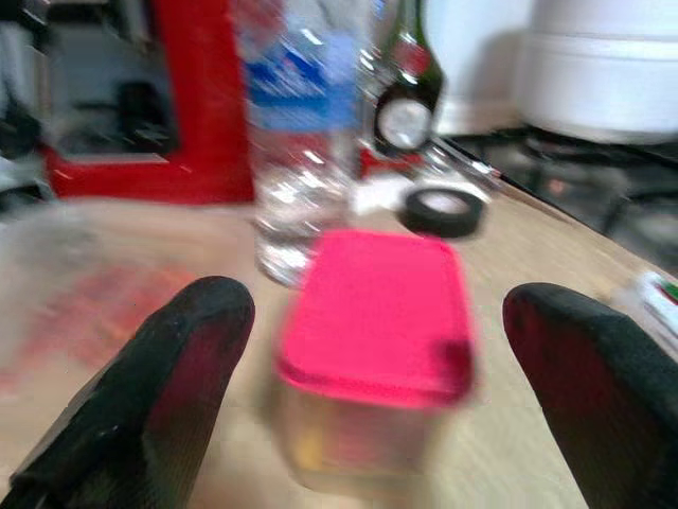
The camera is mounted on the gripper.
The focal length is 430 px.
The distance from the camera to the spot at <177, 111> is 34.6 centimeters.
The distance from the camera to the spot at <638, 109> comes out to 41.1 centimeters.
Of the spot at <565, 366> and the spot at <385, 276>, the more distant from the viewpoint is the spot at <385, 276>.
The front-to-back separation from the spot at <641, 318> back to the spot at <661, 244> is 8.3 centimeters.
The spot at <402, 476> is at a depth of 15.6 centimeters.
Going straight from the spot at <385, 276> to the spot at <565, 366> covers 9.6 centimeters.
